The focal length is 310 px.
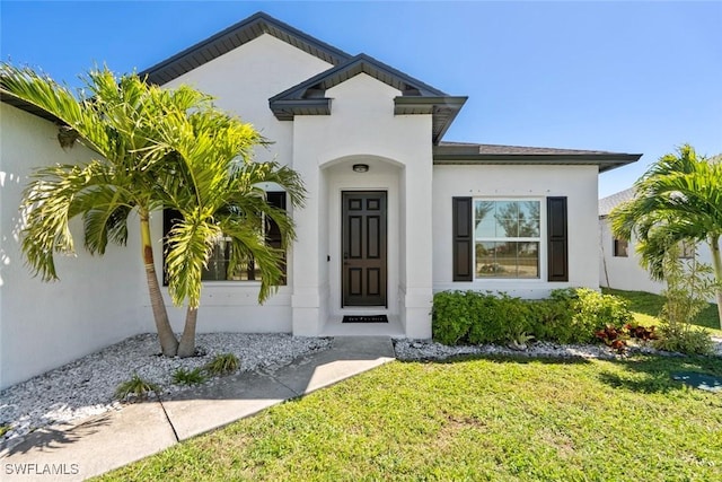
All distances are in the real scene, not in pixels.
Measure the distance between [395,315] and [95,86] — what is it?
22.3ft

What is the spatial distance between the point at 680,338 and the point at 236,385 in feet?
25.0

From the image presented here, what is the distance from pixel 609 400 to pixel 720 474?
3.95ft

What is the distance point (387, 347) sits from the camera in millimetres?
5637

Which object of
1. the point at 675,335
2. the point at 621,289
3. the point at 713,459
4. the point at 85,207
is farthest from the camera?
the point at 621,289

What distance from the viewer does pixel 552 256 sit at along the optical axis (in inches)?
277

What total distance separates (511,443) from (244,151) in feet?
16.5

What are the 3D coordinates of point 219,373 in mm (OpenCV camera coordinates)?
(-2114, 1971, 4586)

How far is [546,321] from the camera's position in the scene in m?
5.88

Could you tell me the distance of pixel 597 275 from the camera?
6.85 metres

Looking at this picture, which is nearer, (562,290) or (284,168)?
(284,168)

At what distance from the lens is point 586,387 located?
415 cm

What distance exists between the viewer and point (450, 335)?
5.80 meters

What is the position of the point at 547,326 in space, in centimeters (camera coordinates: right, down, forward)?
(355, 163, 584)

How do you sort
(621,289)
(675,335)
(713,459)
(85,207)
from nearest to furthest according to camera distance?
(713,459) → (85,207) → (675,335) → (621,289)

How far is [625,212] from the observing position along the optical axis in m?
6.05

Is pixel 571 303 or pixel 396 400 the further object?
pixel 571 303

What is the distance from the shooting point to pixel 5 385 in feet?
13.5

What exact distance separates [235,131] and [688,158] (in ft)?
25.6

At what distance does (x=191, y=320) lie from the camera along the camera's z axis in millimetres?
5047

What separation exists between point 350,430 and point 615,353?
5103 mm

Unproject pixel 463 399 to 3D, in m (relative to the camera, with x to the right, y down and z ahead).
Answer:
(1.28, 1.97, 3.84)

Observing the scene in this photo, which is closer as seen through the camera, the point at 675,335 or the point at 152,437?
the point at 152,437
